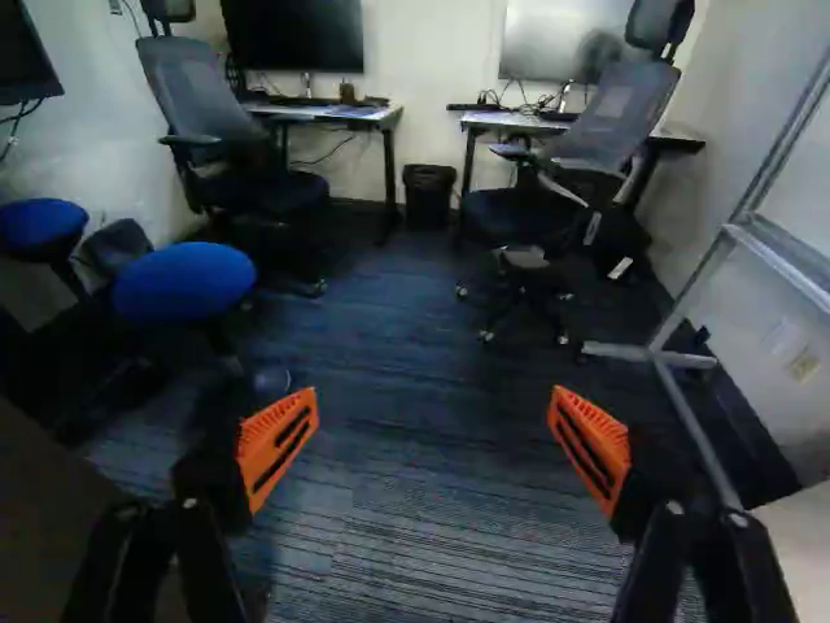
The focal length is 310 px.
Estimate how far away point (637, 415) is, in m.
1.156
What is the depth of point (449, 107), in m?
1.960
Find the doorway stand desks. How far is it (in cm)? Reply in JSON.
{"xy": [337, 113], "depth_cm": 170.3}
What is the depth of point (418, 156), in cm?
226.0
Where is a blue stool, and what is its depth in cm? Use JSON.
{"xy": [184, 280], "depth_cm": 76.0}
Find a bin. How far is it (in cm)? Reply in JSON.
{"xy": [428, 196], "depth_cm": 218.2}
